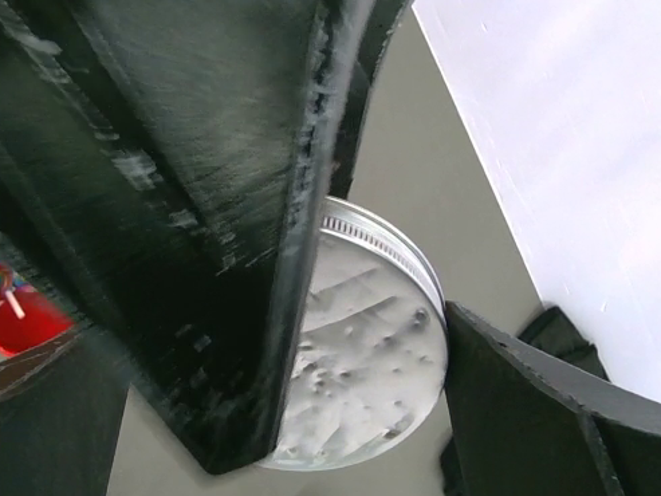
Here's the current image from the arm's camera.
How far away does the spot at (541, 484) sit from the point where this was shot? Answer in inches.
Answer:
3.6 in.
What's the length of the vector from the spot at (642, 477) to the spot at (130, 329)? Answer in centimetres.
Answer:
6.9 cm.
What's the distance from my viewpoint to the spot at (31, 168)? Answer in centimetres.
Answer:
6.4 cm.
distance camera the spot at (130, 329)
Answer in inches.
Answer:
2.8 in.
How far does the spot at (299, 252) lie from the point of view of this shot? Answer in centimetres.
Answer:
6.8 cm.
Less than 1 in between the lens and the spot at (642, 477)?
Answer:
No.
